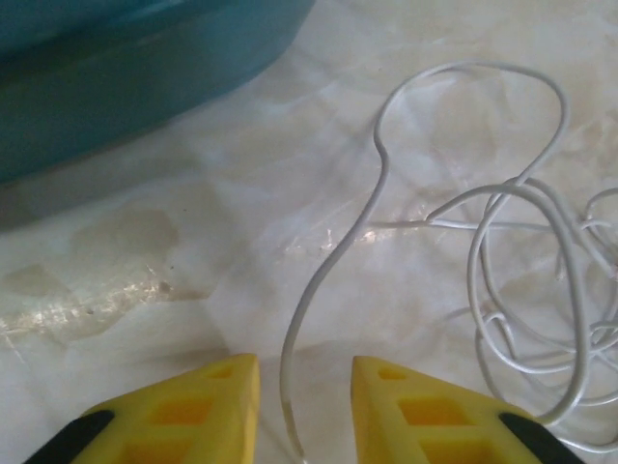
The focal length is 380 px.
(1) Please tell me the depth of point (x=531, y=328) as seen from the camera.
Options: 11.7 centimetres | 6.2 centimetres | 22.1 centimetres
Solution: 11.7 centimetres
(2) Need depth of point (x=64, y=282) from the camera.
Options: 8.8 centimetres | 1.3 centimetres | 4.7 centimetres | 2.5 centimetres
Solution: 8.8 centimetres
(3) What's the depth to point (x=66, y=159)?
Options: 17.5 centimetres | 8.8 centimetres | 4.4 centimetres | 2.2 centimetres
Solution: 8.8 centimetres
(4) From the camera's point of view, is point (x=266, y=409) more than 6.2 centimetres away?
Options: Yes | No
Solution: Yes
